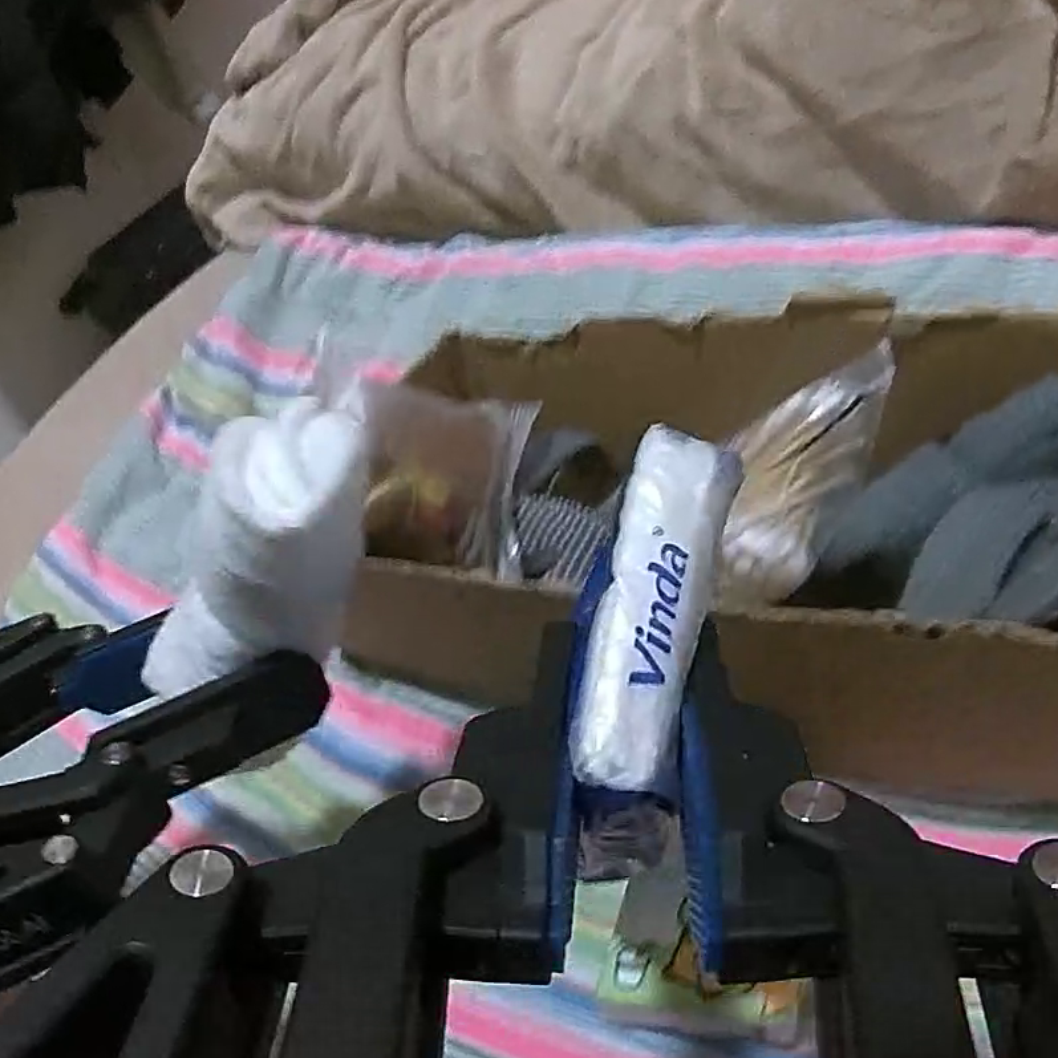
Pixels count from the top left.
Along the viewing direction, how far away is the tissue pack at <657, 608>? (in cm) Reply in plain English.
Relative to the camera, the tissue pack at <657, 608> sits at a depth of 11.2 centimetres.
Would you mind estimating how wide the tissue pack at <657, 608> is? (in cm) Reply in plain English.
In reality, the tissue pack at <657, 608> is 1.5 centimetres wide.
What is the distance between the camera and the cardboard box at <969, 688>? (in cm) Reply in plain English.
Seen from the camera, the cardboard box at <969, 688> lies at a depth of 14.8 centimetres.
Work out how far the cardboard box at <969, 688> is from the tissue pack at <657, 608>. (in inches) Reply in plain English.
Measured point to point, the cardboard box at <969, 688> and the tissue pack at <657, 608> are 3.1 inches apart.
